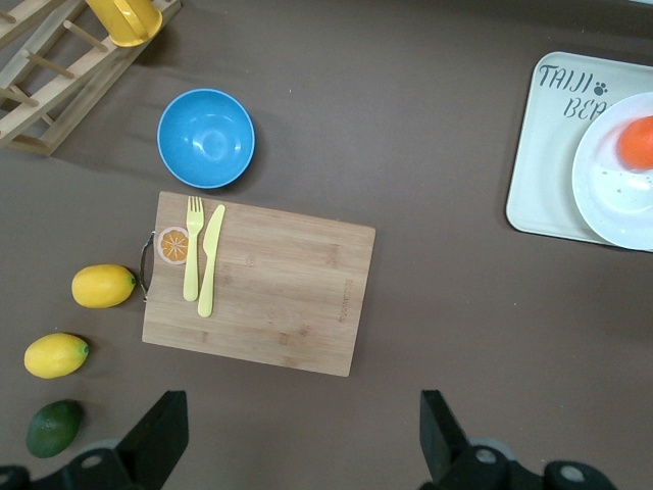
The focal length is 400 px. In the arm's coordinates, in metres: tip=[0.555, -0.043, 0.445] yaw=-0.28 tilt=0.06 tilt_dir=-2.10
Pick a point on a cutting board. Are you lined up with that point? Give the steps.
Cutting board: at (291, 271)
Going straight down, the gripper lands at: (327, 249)
Error right in the image ≈ -0.055 m
Error up in the image ≈ -0.033 m
Image right, in the arm's axes = (cos(yaw), sin(yaw)) = (cos(-0.28), sin(-0.28)) = (0.961, -0.276)
Image up, in the arm's axes = (-sin(yaw), cos(yaw)) = (0.276, 0.961)
Move = error right × image right + error up × image up = -0.055 × (0.961, -0.276) + (-0.033) × (0.276, 0.961) = (-0.062, -0.017) m
Target = tip + move = (0.555, -0.043) + (-0.062, -0.017) = (0.493, -0.060) m
Distance to move = √((-0.062)² + (-0.017)²) = 0.064 m
Lined up (within 0.02 m)? 0.064 ≥ 0.02, so no
